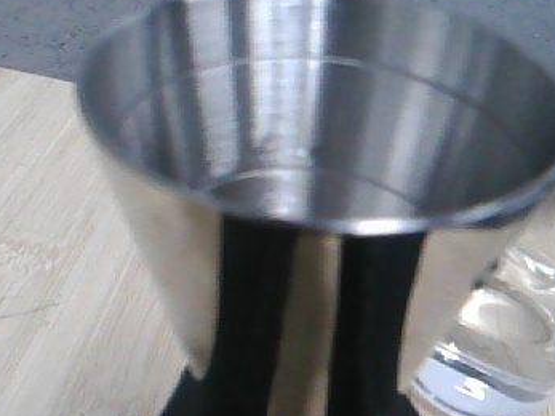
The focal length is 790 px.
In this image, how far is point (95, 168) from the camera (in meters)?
0.269

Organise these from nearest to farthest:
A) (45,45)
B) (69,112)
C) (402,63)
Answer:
1. (402,63)
2. (69,112)
3. (45,45)

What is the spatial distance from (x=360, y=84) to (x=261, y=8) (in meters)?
0.018

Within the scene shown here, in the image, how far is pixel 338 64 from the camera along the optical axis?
11.1 centimetres

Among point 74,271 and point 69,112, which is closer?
point 74,271

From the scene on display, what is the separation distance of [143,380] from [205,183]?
10.5cm

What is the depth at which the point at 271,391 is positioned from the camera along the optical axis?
0.273ft

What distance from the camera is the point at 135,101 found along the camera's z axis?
96 mm

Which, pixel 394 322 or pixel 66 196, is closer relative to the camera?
pixel 394 322

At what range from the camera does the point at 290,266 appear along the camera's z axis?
0.224 feet

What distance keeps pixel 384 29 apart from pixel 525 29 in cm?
41.1

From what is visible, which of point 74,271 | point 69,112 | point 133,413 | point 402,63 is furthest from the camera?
point 69,112

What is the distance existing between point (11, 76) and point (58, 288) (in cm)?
12.3

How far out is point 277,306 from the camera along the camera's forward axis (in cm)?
7.3

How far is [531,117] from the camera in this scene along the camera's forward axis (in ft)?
0.311

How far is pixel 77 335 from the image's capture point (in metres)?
0.209

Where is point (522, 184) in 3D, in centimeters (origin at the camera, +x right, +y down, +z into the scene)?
(2.9, -0.3, 9.3)

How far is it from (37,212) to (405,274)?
0.644 feet

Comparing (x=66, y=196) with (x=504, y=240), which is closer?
(x=504, y=240)

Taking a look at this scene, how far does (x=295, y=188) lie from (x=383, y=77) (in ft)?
0.068

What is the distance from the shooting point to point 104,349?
206mm

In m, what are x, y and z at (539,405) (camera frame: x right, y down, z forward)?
(0.069, 0.052, 0.209)

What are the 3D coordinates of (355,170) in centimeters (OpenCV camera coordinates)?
(1.2, -0.6, 11.6)
